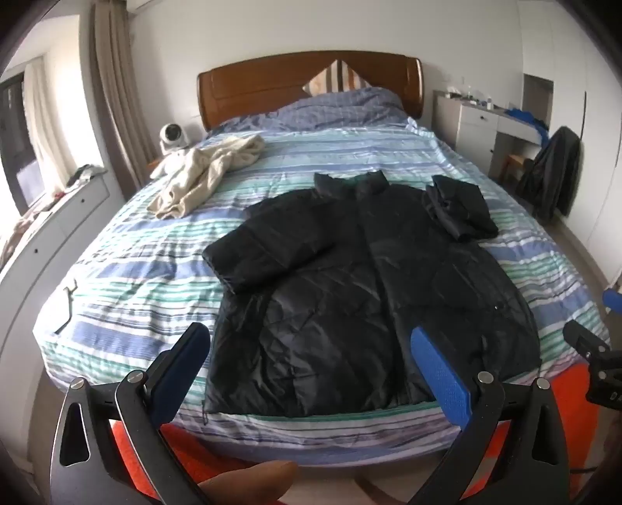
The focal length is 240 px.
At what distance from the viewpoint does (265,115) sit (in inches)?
61.27

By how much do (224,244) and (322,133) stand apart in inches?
41.29

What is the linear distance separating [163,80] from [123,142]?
2.178ft

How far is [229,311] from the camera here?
13.12 inches

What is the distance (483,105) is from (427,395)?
7.318 ft

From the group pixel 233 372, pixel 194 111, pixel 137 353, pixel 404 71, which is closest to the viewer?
pixel 233 372

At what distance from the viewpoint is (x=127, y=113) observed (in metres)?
1.350

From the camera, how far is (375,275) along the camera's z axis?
361 millimetres

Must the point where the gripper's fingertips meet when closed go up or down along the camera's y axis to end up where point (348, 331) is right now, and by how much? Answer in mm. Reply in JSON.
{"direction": "down", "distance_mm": 55}

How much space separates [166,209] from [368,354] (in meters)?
0.686

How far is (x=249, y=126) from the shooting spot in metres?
1.502

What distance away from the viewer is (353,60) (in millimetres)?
1307

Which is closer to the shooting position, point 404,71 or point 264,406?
point 264,406

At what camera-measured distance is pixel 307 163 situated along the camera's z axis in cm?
85.7

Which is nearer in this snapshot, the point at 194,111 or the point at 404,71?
the point at 404,71

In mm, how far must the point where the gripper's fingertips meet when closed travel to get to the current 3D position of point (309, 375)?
144

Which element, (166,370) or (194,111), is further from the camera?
(194,111)

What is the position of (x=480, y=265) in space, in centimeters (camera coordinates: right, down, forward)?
(30.8, 1.5, 35.4)

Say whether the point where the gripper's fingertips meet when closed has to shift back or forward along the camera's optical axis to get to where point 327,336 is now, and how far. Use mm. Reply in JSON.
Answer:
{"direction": "forward", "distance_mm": 142}

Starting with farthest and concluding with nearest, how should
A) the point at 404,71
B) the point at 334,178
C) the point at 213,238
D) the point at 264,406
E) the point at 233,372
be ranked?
the point at 404,71 → the point at 334,178 → the point at 213,238 → the point at 233,372 → the point at 264,406

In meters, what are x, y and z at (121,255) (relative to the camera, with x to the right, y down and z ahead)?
(-0.510, -0.006, 0.508)

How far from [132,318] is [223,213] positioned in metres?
0.358

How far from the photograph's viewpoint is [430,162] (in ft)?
2.684

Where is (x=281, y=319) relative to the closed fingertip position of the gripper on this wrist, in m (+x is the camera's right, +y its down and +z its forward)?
(-0.038, 0.050, 0.188)

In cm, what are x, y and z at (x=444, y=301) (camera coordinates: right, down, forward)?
(19.5, 6.3, 30.2)

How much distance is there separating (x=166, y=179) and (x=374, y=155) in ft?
3.003

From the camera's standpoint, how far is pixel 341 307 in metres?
0.315
